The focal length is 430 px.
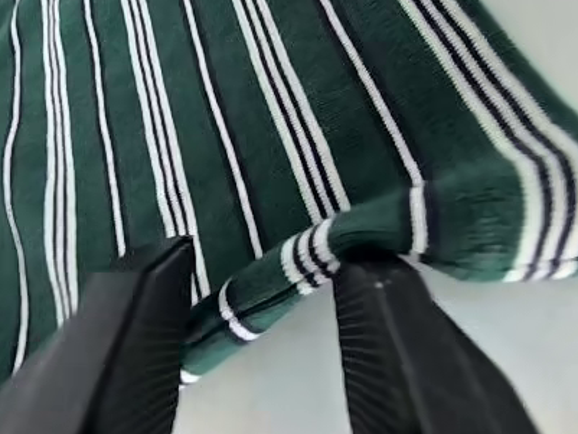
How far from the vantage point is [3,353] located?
142mm

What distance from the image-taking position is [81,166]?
0.158m

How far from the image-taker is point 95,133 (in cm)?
16.0

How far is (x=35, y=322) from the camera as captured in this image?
0.141m

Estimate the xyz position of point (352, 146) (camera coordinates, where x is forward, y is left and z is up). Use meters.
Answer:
(0.119, -0.017, 0.019)

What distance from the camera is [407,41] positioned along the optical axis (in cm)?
12.7

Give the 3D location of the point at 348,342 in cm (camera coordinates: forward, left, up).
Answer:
(7.7, -1.0, -2.2)

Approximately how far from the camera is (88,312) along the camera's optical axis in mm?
64

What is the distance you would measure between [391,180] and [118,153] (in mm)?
96

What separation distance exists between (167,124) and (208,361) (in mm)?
84

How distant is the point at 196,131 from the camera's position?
140mm

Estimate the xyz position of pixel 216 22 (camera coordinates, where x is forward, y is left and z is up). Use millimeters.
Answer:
(156, 26, 69)

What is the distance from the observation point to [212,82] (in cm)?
14.5

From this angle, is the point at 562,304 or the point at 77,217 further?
the point at 77,217

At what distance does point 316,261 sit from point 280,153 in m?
0.050

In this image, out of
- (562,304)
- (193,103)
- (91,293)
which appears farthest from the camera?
(193,103)

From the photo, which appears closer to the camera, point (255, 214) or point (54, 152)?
point (255, 214)

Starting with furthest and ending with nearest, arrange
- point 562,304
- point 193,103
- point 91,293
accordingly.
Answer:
1. point 193,103
2. point 562,304
3. point 91,293

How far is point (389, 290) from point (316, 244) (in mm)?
19

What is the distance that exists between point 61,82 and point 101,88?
0.95 inches

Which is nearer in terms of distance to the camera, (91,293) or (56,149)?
(91,293)

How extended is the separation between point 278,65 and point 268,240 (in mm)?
59

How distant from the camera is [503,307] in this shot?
96 millimetres
